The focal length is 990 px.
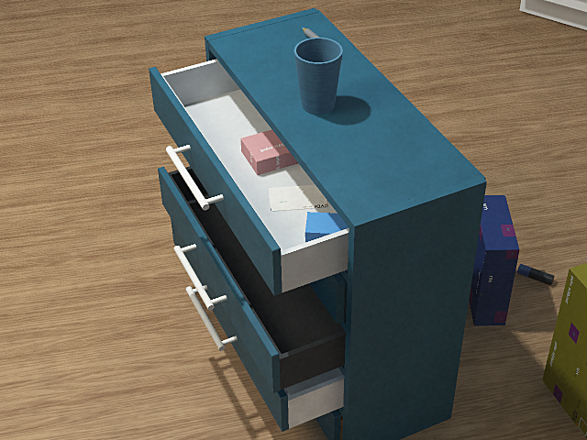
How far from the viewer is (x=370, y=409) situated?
1.583 metres

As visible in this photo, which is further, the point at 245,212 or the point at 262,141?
the point at 262,141

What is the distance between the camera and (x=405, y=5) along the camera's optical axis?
2.773 metres

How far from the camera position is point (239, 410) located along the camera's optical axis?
1.735 metres

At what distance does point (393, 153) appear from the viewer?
1411 mm

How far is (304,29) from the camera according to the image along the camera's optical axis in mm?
1648

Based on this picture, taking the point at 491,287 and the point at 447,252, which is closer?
the point at 447,252

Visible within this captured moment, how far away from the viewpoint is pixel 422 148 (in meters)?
1.418

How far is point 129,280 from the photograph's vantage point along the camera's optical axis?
77.92 inches

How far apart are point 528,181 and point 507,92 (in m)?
0.347

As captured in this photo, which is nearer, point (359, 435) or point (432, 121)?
point (359, 435)

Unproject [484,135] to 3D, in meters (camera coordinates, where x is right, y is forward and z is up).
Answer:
(0.449, 2.320, 0.199)

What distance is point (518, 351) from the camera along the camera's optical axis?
5.991 ft

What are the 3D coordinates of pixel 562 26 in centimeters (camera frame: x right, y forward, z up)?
(73.1, 268.0, 52.7)

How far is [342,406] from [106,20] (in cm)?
154.9

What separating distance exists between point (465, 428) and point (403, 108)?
58.1cm

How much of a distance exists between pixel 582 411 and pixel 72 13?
71.04 inches
